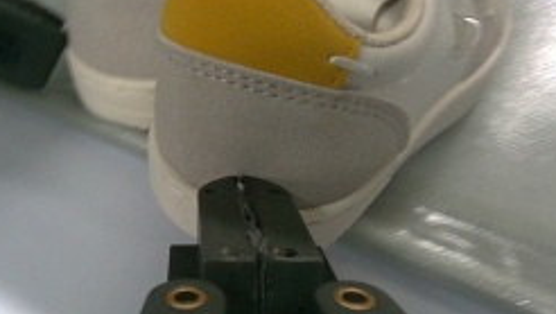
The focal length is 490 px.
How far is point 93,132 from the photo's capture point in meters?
0.175

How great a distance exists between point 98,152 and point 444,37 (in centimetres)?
12.0

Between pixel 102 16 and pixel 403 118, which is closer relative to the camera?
pixel 403 118

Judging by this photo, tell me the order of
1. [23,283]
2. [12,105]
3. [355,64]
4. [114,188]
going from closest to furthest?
[355,64], [23,283], [114,188], [12,105]

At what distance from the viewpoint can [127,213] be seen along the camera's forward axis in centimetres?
15.5

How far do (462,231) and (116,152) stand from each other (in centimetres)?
11.5

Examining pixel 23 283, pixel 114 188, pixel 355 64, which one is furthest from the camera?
pixel 114 188

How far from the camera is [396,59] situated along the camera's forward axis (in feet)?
0.302

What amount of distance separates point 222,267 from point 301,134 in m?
0.033

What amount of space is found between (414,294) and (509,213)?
41mm

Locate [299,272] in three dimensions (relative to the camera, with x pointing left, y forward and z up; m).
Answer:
(-0.003, 0.075, -0.017)

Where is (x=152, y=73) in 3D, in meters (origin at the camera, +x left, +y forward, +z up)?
(0.039, 0.151, 0.026)

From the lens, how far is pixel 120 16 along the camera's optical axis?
141 mm

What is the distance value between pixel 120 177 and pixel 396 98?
10.2 centimetres

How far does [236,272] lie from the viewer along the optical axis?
7.4 cm

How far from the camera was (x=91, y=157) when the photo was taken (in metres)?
0.169

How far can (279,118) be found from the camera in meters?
0.092

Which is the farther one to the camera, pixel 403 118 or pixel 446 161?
pixel 446 161

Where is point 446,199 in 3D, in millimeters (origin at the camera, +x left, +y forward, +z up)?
(-51, 161, -14)

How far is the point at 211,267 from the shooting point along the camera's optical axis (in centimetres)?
7.3

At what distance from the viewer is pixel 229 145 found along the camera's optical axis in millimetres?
96

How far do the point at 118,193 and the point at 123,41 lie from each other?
50 mm

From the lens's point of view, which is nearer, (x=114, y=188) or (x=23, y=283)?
(x=23, y=283)
